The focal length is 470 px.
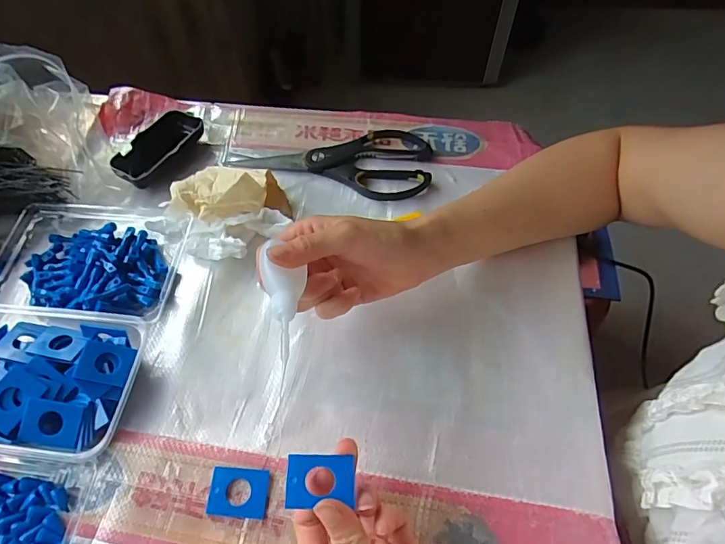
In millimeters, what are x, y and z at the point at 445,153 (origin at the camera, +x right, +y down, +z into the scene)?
(91, -131, 536)

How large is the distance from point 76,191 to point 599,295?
76.3cm

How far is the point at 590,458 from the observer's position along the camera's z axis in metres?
0.35

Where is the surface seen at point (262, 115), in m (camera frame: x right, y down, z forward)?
(-0.123, -0.191, 0.569)

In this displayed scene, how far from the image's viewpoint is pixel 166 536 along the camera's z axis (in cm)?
31.3

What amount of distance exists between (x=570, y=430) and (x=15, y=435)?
40.7 cm

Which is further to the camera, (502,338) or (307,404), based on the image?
(502,338)

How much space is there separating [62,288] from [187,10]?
1.13 m

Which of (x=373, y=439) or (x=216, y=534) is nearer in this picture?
(x=216, y=534)

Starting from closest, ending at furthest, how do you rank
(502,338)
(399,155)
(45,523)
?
(45,523) < (502,338) < (399,155)

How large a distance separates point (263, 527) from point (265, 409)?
82mm

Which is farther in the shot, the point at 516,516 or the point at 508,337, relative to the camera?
the point at 508,337

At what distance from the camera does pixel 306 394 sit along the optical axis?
372 millimetres

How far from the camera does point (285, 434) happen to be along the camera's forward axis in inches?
13.91

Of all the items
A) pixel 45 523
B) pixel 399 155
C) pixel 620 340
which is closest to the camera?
pixel 45 523

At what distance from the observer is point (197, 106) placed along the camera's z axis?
58.7 centimetres

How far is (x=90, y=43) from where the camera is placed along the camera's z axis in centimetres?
119.0

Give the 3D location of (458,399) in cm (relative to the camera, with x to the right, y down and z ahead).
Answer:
(7.4, 9.9, 37.4)

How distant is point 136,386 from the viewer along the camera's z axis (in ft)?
1.24

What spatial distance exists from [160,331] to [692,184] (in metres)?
0.44

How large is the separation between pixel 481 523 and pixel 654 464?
12.4cm

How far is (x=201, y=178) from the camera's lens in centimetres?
48.7

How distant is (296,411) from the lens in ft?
1.19
